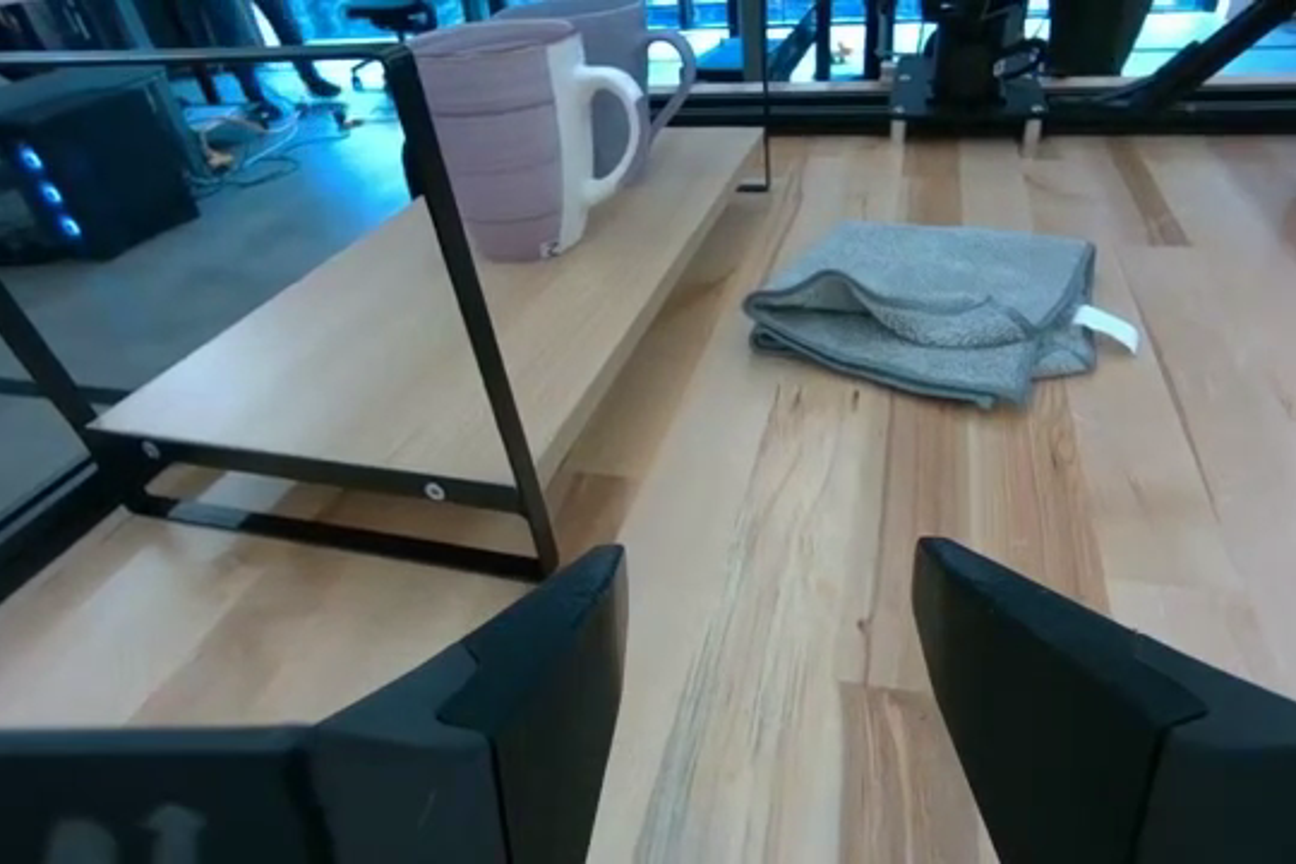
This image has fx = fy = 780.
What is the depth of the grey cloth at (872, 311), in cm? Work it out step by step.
Real size ≈ 16.2 cm
Opposite edges: (744, 305), (1068, 322)
Size in pixels = √((1068 − 744)² + (322 − 305)²) = 324 px
Distance = focal length × real size / size in pixels = 780 × 16.2 / 324 = 39.0 cm
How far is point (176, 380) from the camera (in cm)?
33.5
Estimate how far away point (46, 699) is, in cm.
26.1
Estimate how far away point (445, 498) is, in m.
0.273
